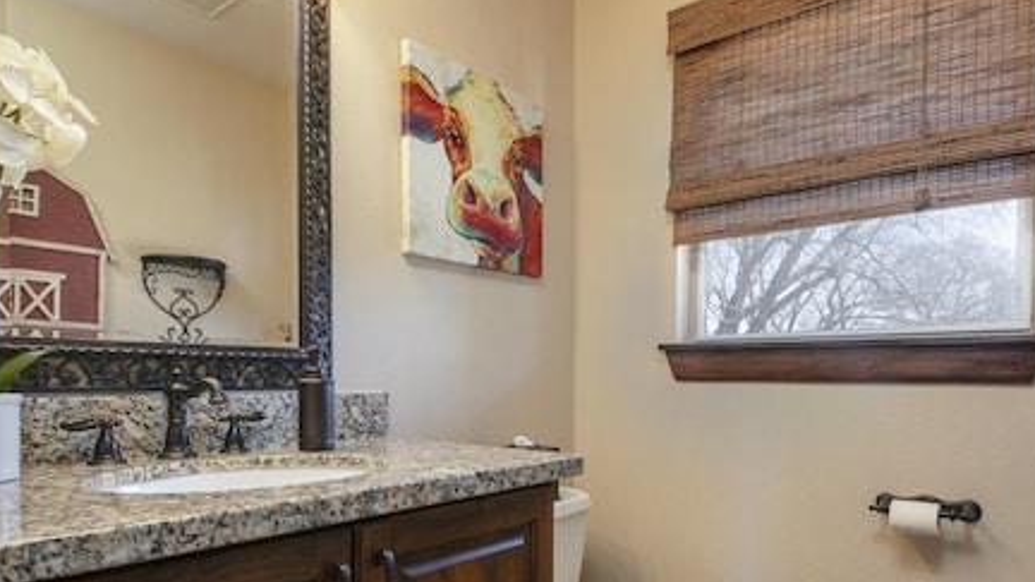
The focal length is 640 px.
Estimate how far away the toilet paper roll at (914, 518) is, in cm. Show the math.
Edges: (887, 514), (940, 520)
Real span ≈ 12.8 cm
Span in the image = √((940 − 887)² + (520 − 514)²) = 53 px
Depth = focal length × real span ÷ span in the image = 640 × 12.8 ÷ 53 = 154.6 cm
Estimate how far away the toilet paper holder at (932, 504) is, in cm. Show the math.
Edges: (870, 504), (982, 512)
Real span ≈ 27.2 cm
Span in the image = √((982 − 870)² + (512 − 504)²) = 112 px
Depth = focal length × real span ÷ span in the image = 640 × 27.2 ÷ 112 = 155.4 cm
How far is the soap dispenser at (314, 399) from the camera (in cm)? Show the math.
Edges: (316, 346), (316, 452)
Real span ≈ 22.1 cm
Span in the image = 452 − 346 = 106 px
Depth = focal length × real span ÷ span in the image = 640 × 22.1 ÷ 106 = 133.4 cm
